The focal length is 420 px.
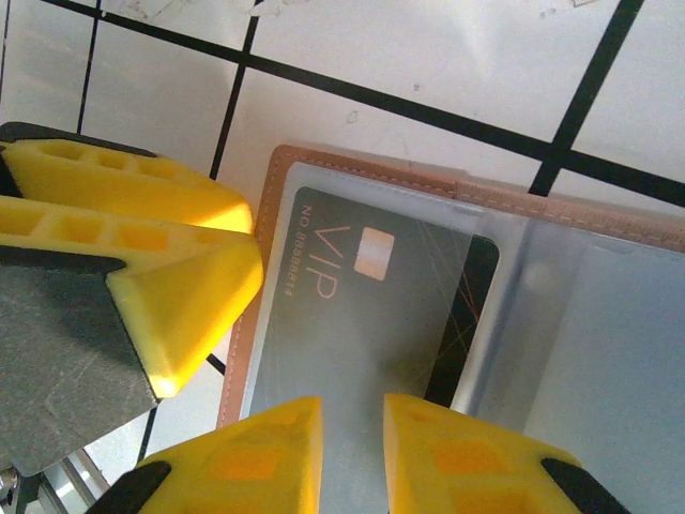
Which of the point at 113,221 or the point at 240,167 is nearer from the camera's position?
the point at 113,221

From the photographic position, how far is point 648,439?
0.073 meters

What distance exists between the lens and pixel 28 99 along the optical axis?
226mm

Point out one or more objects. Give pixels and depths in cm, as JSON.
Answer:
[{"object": "silver-grey credit card", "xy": [353, 311], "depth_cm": 11.0}]

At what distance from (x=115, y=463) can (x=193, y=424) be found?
68 mm

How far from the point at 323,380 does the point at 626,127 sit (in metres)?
0.091

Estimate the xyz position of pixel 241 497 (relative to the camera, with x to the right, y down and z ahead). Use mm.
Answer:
(-14, 32, 58)

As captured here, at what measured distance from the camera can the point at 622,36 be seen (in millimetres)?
79

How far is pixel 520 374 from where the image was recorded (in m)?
0.085

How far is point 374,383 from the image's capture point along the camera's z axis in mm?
108

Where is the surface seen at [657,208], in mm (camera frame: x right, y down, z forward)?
(58, -10, 77)

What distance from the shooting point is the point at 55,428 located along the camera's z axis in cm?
8.7

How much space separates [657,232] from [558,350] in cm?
2.8

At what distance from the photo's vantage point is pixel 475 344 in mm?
91

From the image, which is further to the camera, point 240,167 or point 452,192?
point 240,167

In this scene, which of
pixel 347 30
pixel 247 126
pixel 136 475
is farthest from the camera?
pixel 247 126

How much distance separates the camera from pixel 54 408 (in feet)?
0.276

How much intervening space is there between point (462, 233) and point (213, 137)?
95mm
